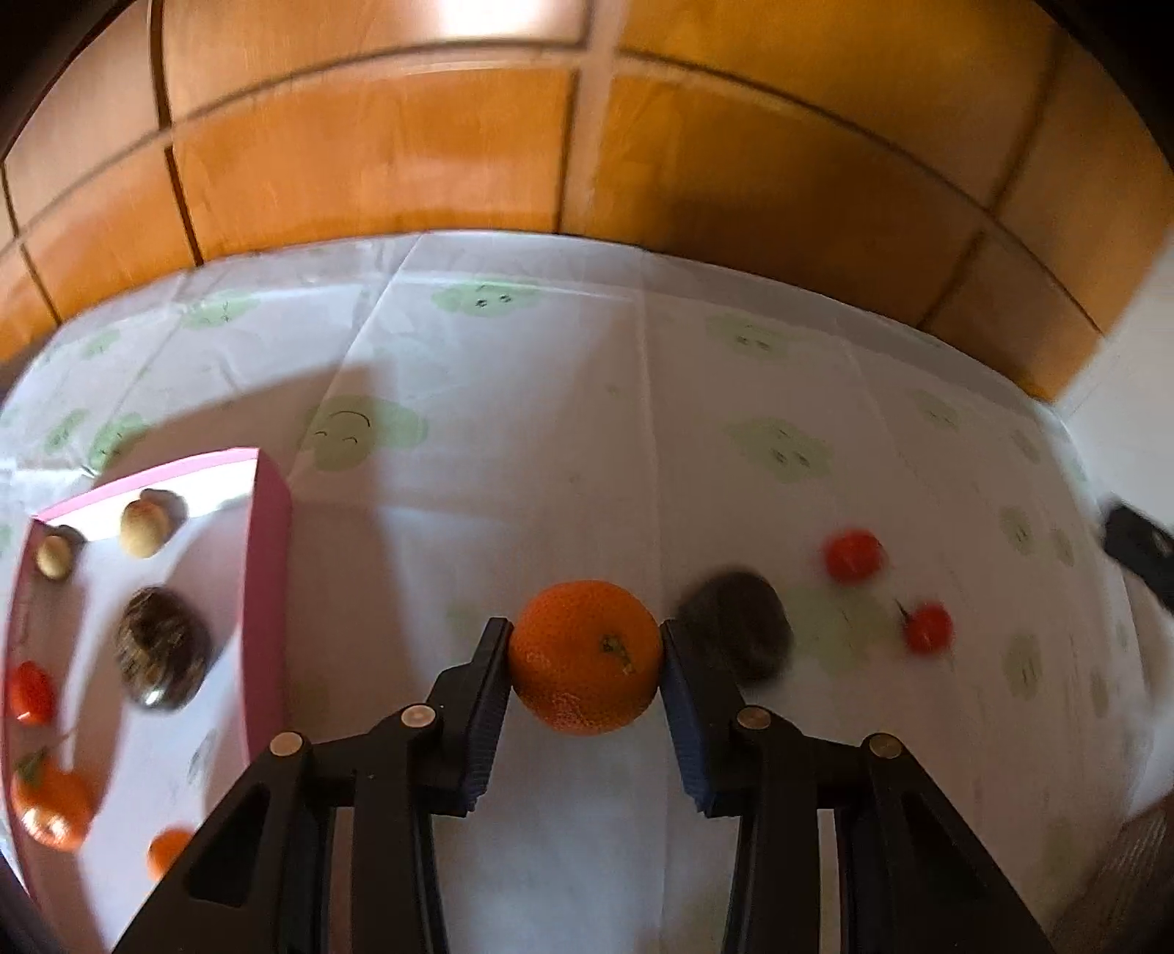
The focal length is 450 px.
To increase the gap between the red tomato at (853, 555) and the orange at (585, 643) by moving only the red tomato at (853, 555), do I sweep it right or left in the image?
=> Right.
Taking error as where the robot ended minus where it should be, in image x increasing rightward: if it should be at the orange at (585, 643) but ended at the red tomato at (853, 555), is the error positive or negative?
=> Positive.
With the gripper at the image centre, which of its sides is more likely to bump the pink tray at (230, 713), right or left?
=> Left.
